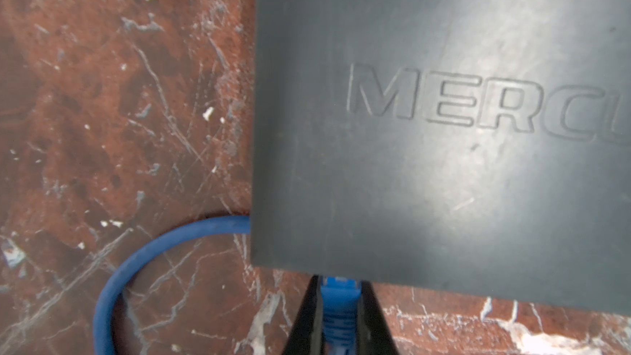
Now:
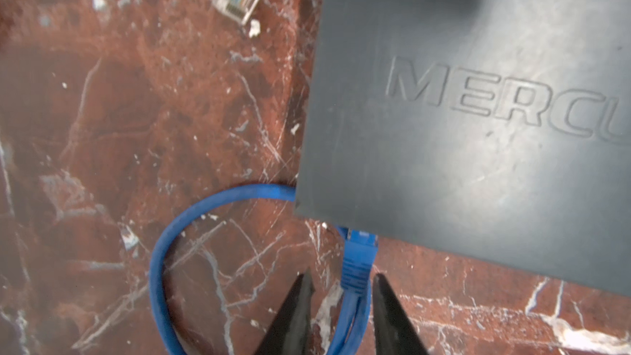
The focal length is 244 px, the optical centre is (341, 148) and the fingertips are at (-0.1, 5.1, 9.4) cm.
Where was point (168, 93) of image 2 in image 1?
[48, 71]
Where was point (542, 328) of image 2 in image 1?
[499, 334]
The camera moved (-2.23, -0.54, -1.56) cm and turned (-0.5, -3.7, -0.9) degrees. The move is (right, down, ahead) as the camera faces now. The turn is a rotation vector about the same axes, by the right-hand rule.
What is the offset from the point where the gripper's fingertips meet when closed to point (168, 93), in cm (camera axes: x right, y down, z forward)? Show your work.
Match in image 1: (48, 71)
Lens distortion: small
With the camera's turn undone = (48, 71) rotated by (0.5, 3.7, 0.9) degrees = (84, 70)
Parallax in x = 84 - 168 = -84 px
Pixels from centre = 84 - 341 = -257 px
Depth = (focal length * move right - pixels from centre * move ahead) / parallax = (244 * (-2.23) - (-257) * (-1.56)) / (-84) = (-544.12 - 400.92) / (-84) = -945.04 / (-84) = 11.3 cm
Right of the camera = (x - centre x) * depth / focal length = (168 - 341) * 11.3 / 244 = -8.0 cm
Down from the camera = (y - centre y) * depth / focal length = (93 - 148) * 11.3 / 244 = -2.5 cm
From the fingertips = (right, down, depth) - fingertips = (-8.0, -2.5, 11.3) - (-0.1, 5.1, 9.4) = (-7.9, -7.6, 1.9) cm
If I closed now, would that point be between the fingertips? no
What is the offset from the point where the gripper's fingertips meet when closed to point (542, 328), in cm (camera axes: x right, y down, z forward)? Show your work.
Match in image 1: (499, 334)
Lens distortion: small
With the camera's turn undone = (499, 334) rotated by (0.5, 3.7, 0.9) degrees = (518, 342)
Parallax in x = 518 - 542 = -24 px
Pixels from centre = 518 - 341 = 177 px
Depth = (focal length * move right - pixels from centre * move ahead) / parallax = (244 * (-2.23) - 177 * (-1.56)) / (-24) = (-544.12 - (-276.12)) / (-24) = -268 / (-24) = 11.2 cm
Right of the camera ~ 9.3 cm
Down from the camera ~ 7.7 cm
From the fingertips = (right, down, depth) - fingertips = (9.3, 7.7, 11.2) - (-0.1, 5.1, 9.4) = (9.4, 2.6, 1.8) cm
If I closed now, would that point be between the fingertips? no
